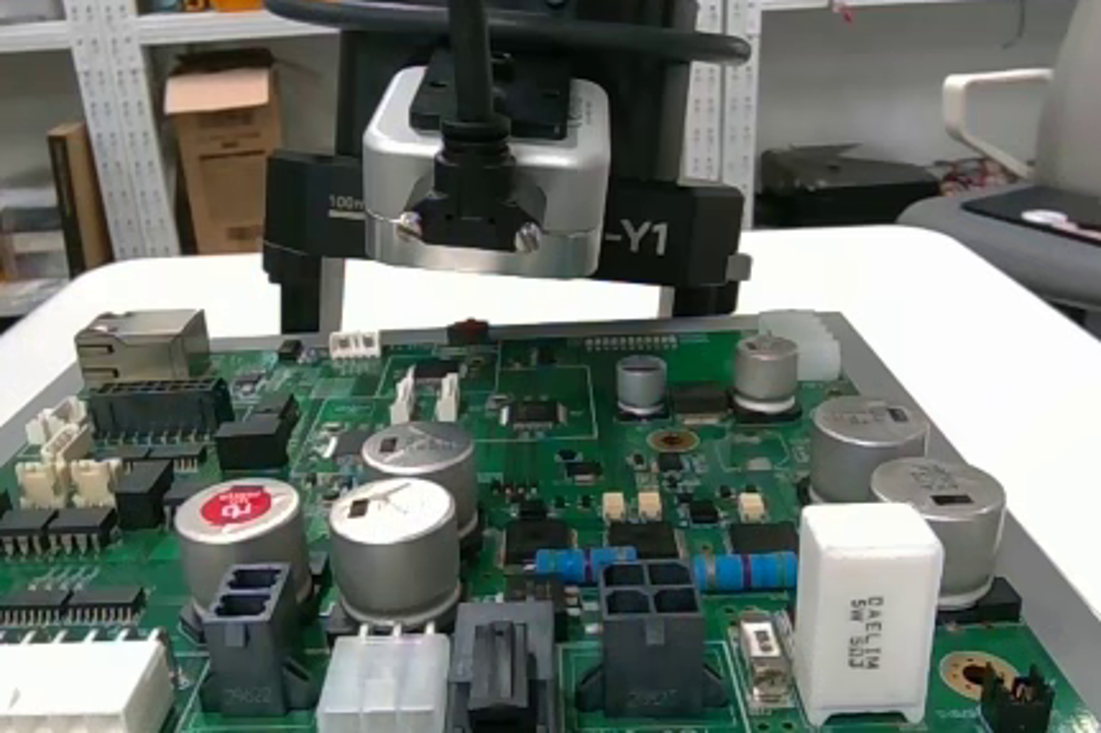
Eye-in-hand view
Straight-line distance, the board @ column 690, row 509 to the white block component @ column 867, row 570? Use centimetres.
6cm.
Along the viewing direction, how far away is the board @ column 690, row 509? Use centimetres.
17cm.
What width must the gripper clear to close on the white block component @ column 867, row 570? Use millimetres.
16mm.
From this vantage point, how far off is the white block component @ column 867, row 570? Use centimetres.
11cm.
